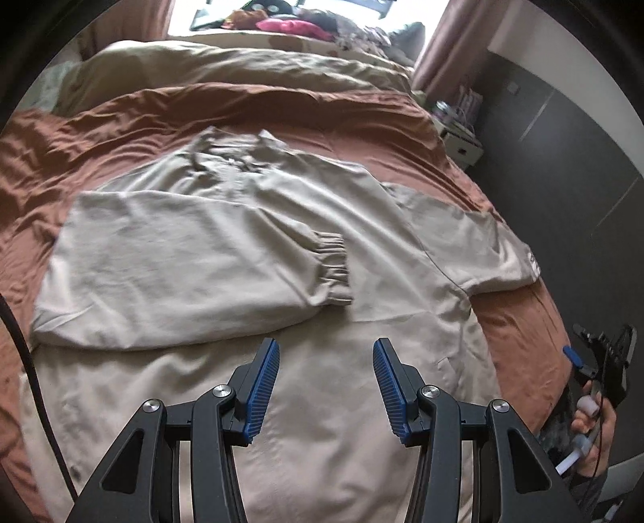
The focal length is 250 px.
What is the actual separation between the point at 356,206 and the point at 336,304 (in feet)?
0.679

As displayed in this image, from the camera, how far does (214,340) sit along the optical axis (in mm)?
236

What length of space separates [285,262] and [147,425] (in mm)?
259

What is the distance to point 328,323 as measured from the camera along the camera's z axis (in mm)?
284

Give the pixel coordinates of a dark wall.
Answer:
[564, 141]

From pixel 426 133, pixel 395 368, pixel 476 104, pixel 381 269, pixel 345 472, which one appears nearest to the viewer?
pixel 395 368

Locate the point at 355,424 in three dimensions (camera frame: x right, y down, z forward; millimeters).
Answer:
(34, 152, 224)

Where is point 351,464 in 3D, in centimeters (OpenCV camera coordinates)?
(2.9, 18.8, 19.6)

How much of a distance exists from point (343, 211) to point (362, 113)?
390 mm

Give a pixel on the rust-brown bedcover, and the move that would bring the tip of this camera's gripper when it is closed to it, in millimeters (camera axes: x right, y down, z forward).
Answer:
(322, 108), offset (-1, -477, 405)

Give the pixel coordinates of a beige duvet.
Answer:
(226,64)

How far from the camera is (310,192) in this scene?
1.331 ft

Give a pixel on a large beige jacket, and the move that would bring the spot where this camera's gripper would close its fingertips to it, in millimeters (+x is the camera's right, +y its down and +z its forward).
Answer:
[281,225], offset (-57, -108, 203)

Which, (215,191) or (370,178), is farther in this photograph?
(370,178)

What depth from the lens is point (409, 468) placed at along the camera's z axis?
0.642ft

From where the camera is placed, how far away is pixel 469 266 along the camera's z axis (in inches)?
16.21

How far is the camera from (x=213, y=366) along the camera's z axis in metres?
0.222

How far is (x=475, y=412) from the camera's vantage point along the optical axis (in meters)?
0.067

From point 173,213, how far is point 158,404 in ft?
1.050

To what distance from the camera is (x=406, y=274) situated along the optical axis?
1.182 ft

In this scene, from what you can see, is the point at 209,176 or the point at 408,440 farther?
the point at 209,176
